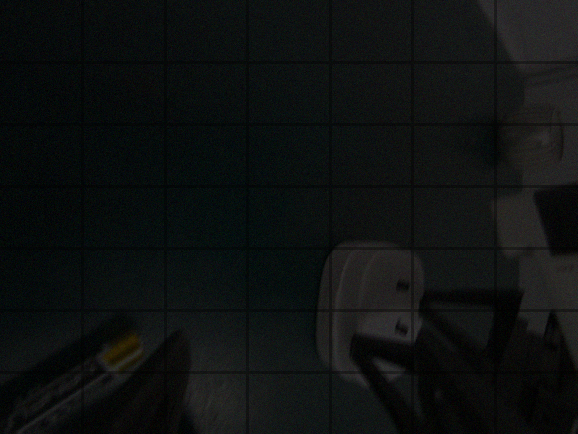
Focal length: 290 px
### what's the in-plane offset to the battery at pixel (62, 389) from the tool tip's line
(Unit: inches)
3.7 in to the left and 1.1 in down, roughly.

